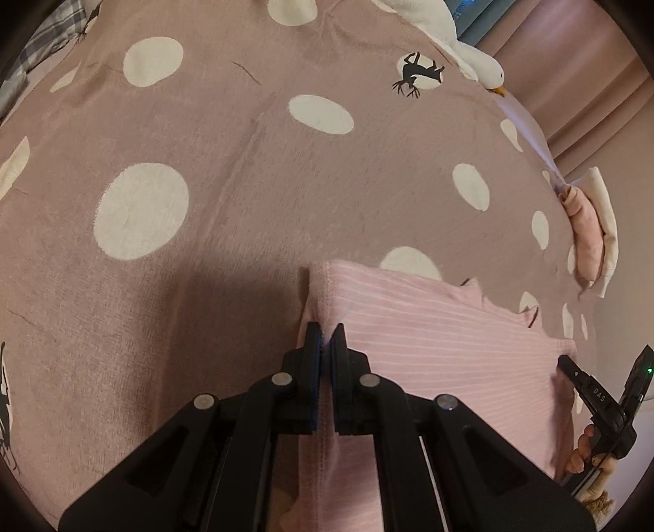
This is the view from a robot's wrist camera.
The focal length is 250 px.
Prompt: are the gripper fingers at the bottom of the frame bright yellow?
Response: No, those gripper fingers are black.

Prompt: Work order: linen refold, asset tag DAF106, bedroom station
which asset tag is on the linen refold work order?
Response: DAF106

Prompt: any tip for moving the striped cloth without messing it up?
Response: Grip it by the edges and lift slowly so it doesn't bunch up or drag the bedding along.

Prompt: Now find how far the mauve bedspread at (x=245, y=184) is from the point at (x=476, y=348). I need it in m.
Response: 0.213 metres

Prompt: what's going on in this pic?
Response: A black gripper holds the edge of a pink striped cloth over a brownish-pink bedspread with pale spots, while a hand at the right holds another black device near the cloth's far side.

